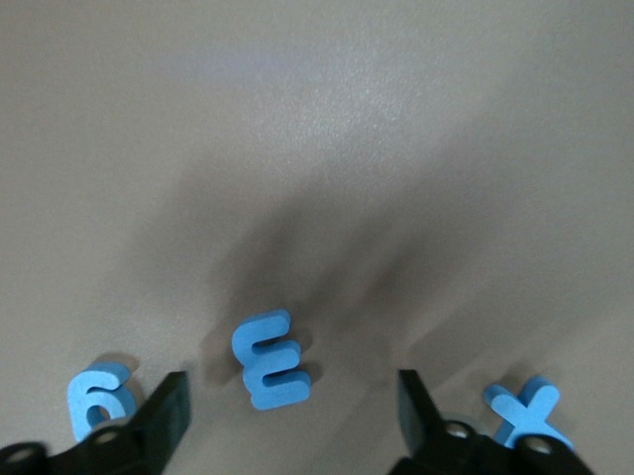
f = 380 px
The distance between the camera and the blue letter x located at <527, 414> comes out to 146mm.
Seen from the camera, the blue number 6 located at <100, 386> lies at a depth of 153mm.
